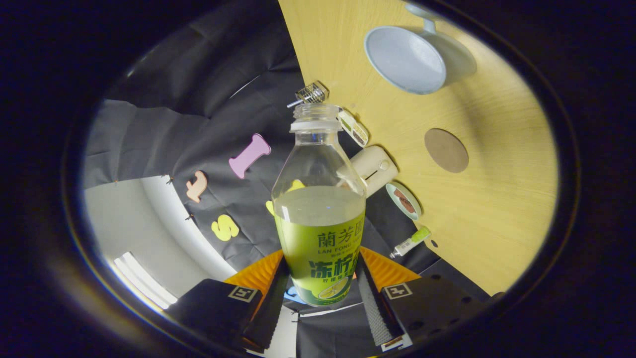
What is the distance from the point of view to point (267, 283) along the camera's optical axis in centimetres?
7.5

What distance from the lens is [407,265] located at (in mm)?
760

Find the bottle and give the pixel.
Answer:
(319, 214)

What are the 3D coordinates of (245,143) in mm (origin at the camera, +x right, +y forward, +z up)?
(-445, 826, 259)

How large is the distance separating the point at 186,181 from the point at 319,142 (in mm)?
1367

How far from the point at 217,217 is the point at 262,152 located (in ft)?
2.056

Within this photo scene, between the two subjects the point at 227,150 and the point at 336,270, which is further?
the point at 227,150

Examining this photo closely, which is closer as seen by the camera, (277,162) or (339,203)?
(339,203)

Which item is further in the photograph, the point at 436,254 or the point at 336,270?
the point at 436,254

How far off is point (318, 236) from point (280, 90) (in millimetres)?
952

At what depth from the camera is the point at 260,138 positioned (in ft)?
2.656

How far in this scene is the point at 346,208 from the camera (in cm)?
8.0

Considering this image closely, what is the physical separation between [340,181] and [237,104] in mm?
1055

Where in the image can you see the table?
[497, 199]

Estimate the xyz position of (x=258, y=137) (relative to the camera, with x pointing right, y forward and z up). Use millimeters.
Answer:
(-356, 810, 284)

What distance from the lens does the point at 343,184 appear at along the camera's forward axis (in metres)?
0.084

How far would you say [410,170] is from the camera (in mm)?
506

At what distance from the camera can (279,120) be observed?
2.560ft

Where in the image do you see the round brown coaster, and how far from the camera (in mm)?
(446,150), 247 mm

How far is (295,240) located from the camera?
3.23 inches

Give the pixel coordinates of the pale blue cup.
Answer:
(407, 59)
